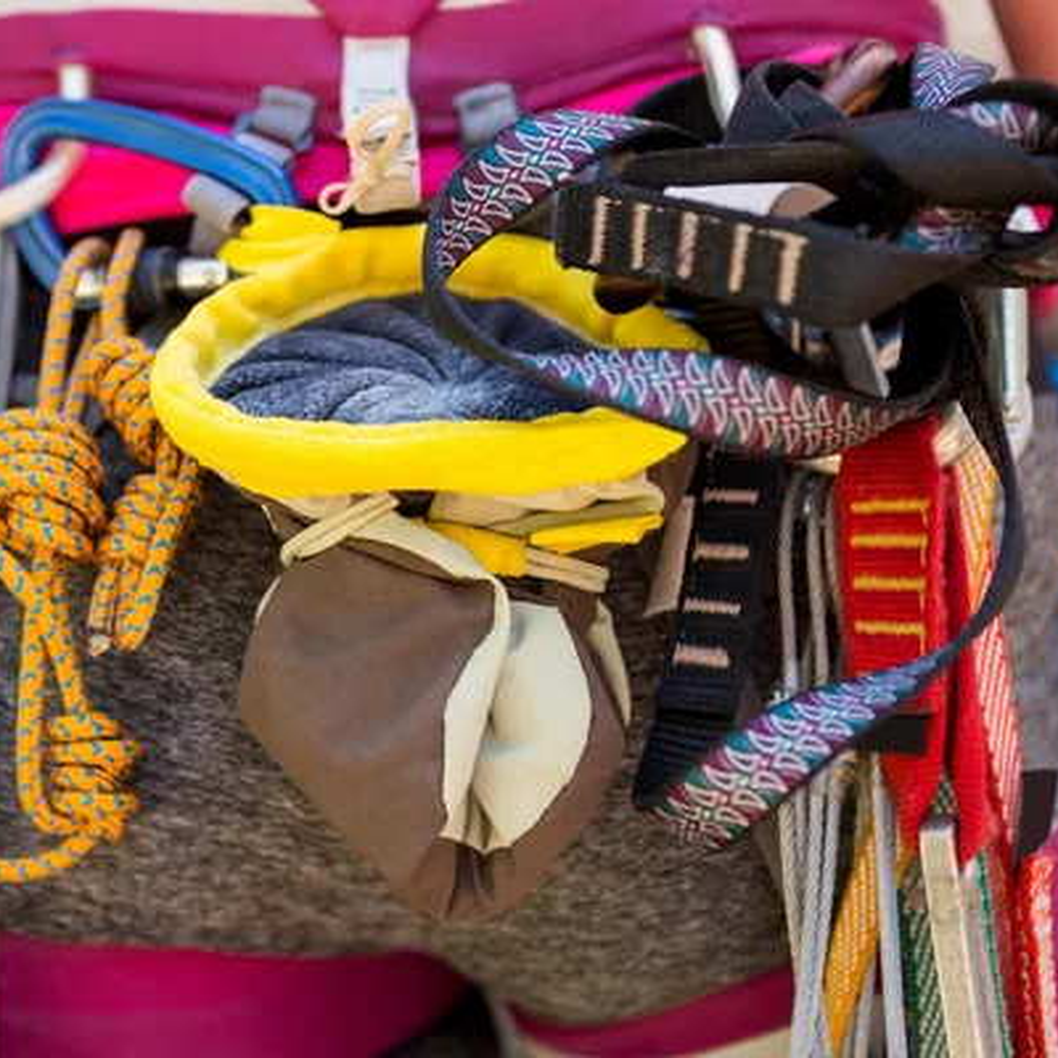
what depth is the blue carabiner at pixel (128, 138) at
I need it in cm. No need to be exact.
~65 cm
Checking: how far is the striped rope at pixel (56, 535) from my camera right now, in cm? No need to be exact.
~60 cm
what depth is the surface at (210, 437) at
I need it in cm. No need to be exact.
~55 cm
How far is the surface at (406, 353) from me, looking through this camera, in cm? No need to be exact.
~60 cm
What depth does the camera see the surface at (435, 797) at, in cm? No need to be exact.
~55 cm
